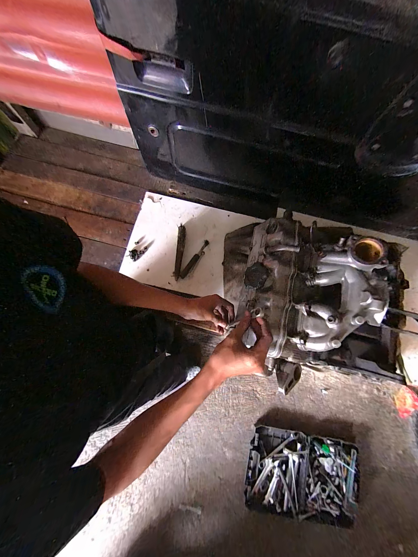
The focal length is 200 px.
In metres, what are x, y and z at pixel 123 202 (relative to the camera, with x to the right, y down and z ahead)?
(-0.327, -0.293, 0.763)

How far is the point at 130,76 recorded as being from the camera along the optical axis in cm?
45.7

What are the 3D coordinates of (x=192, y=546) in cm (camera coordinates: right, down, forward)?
(-8.5, 137.7, 104.9)

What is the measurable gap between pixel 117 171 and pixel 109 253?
0.34m

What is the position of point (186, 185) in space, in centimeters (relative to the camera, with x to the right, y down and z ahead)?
(-9.1, -37.4, 79.6)

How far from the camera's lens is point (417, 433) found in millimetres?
1236

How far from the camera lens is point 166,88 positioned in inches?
18.18

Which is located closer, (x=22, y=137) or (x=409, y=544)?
(x=22, y=137)

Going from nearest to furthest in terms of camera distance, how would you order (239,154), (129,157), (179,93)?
(179,93), (239,154), (129,157)

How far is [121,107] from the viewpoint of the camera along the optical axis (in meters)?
0.62

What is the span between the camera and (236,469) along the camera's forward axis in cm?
114.2

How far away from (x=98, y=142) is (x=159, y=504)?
71.39 inches

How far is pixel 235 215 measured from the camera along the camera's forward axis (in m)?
0.79

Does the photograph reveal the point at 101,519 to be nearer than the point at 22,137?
No

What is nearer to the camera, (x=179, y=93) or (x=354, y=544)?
(x=179, y=93)

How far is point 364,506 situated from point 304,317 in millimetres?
1670

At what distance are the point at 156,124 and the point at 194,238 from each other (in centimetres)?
35.5

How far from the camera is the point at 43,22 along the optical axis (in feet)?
1.47

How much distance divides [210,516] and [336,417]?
886 mm

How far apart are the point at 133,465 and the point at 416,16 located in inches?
32.17

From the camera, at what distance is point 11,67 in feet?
1.80

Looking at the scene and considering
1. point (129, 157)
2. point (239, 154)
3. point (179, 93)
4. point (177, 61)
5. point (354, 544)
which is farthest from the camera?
point (354, 544)

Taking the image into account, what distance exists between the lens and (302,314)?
0.43 meters
